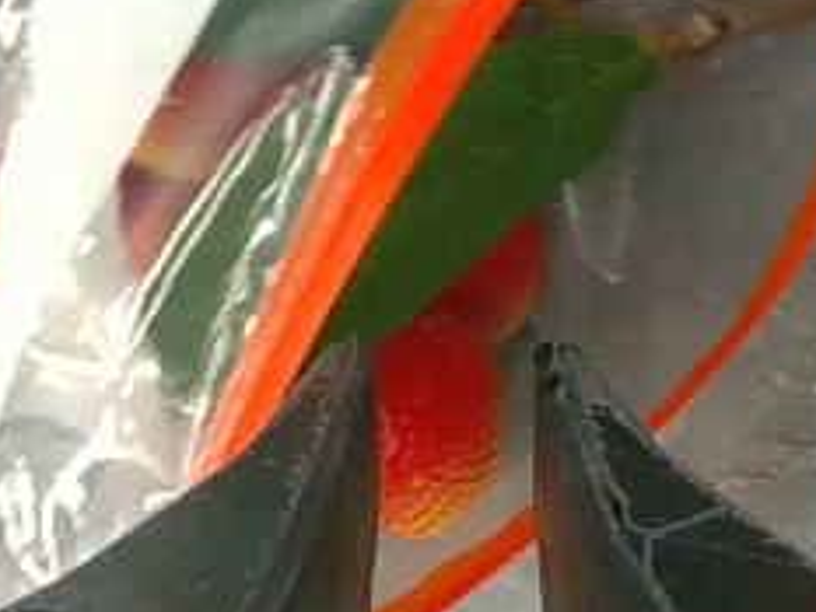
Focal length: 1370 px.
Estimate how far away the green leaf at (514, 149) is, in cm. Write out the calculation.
Actual size ≈ 6.2 cm
Edge pixels: (388, 334), (594, 34)
Size in the image = √((594 - 388)² + (334 - 34)²) = 364 px
Distance from the camera = focal length × actual size / size in the image = 1370 × 6.2 / 364 = 23.3 cm
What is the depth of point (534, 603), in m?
0.262
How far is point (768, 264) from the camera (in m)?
0.250
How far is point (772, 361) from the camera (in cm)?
24.8
